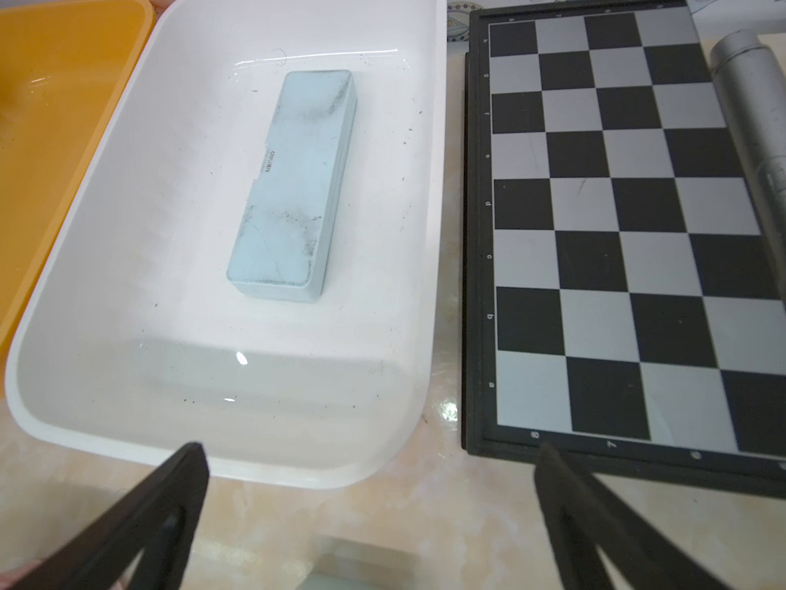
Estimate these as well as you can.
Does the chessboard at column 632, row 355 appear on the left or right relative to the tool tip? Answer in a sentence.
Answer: In this image, the chessboard at column 632, row 355 sits on the gripper's right.
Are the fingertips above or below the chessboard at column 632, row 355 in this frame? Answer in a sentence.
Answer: The fingertips appear below the chessboard at column 632, row 355 in the frame.
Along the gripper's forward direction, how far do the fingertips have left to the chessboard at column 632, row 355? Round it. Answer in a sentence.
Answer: Only counting the approach direction, the chessboard at column 632, row 355 is forward of the fingertip plane by 8 centimeters.
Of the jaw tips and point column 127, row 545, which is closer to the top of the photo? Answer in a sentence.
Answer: The jaw tips are closer to the top edge than point column 127, row 545.
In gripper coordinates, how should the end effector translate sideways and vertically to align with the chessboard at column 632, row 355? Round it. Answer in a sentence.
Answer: The in-plane displacement from the gripper axis to the chessboard at column 632, row 355 amounts to 14 centimeters to the right and 3 centimeters down.
